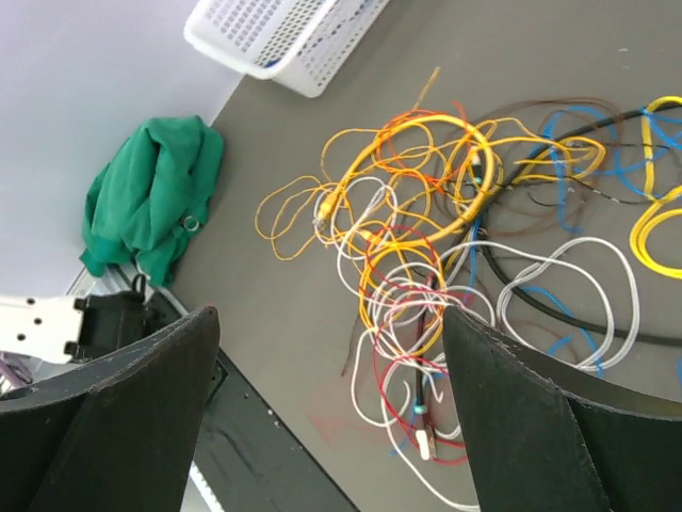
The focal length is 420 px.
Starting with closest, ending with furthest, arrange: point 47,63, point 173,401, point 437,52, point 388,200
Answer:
point 173,401
point 388,200
point 437,52
point 47,63

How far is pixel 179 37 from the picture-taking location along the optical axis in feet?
2.175

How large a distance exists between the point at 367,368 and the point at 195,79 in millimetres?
576

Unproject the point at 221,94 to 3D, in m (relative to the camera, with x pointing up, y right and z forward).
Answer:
(0.295, -0.214, 0.743)

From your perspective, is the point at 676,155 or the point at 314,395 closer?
the point at 676,155

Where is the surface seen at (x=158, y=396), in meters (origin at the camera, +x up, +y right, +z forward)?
(-0.032, -0.043, 0.098)

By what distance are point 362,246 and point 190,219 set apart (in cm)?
28.4

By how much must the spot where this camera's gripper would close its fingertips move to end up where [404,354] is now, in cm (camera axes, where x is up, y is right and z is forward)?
(-7.3, 6.6, 25.9)

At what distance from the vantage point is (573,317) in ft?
1.154

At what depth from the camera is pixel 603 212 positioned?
364 millimetres

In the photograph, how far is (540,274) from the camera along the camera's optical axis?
1.226 ft

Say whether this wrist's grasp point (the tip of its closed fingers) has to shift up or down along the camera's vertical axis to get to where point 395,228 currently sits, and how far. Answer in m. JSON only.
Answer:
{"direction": "up", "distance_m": 0.054}

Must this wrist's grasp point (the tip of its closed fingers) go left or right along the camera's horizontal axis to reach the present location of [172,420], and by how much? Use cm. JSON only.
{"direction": "left", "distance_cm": 3.9}

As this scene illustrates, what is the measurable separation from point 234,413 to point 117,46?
21.81 inches

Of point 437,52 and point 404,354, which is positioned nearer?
point 404,354

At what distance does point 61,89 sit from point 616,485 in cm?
74.9

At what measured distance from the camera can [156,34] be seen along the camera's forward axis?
2.099 ft

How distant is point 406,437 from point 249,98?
54.6 centimetres

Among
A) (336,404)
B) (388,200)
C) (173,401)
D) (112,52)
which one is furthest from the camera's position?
(112,52)

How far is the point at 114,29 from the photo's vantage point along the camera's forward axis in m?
0.602

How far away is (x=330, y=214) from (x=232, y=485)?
32.7 centimetres

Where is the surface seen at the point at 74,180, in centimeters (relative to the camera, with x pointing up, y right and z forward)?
(12.7, -42.9, 66.5)

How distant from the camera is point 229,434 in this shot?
0.482 metres

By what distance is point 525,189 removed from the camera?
40.3cm

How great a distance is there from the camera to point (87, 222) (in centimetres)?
65.7

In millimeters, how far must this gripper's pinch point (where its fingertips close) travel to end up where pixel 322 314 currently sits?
329
